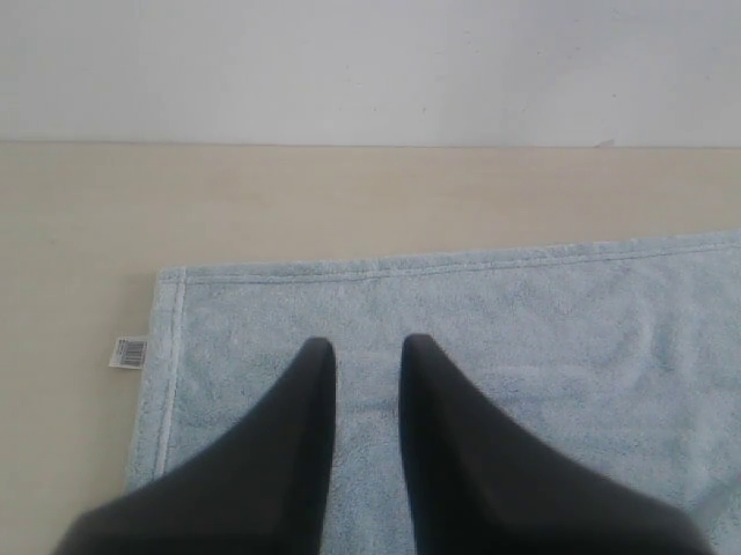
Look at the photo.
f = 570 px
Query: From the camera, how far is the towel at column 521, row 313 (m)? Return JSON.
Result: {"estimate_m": 0.445}
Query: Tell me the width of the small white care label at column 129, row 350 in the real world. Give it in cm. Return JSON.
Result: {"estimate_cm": 2.2}
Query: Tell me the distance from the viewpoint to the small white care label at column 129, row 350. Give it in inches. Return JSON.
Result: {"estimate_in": 15.9}
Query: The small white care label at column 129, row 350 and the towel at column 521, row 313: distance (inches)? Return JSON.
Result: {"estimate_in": 11.5}
